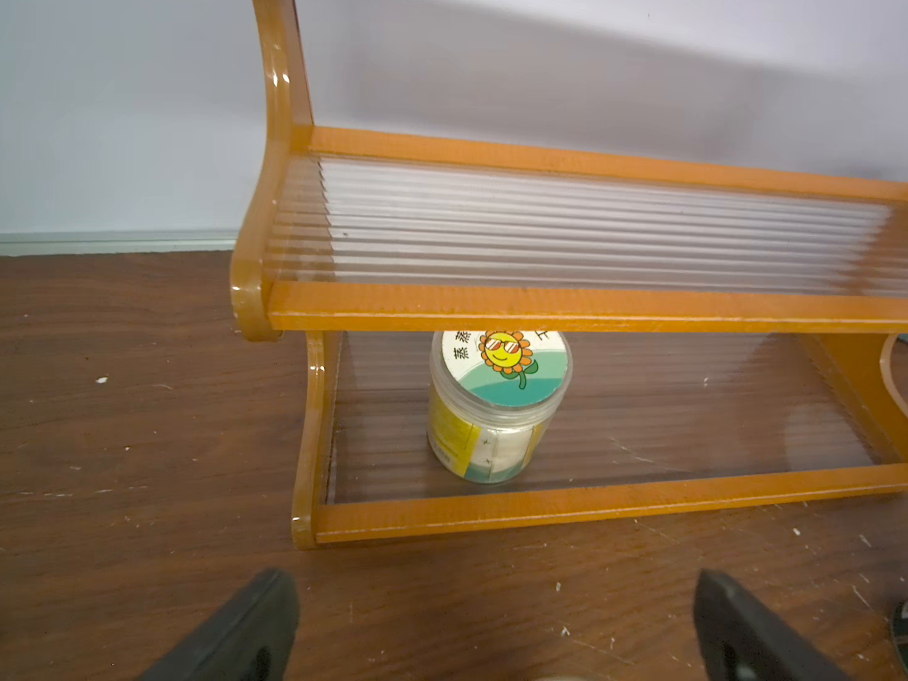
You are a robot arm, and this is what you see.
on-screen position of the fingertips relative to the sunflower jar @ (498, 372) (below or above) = below
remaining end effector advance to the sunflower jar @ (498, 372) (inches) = 5.4
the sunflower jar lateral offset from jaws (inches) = right 0.2
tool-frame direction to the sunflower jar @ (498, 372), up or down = down
